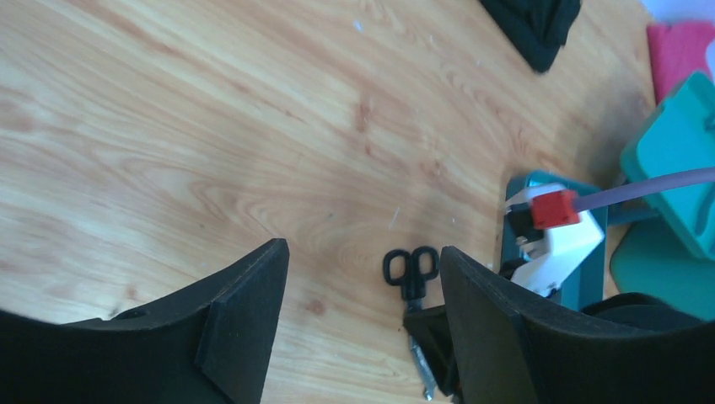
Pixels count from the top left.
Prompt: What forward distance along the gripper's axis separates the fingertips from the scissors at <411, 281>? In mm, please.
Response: 82mm

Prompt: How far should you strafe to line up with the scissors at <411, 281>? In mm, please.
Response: right: 43mm

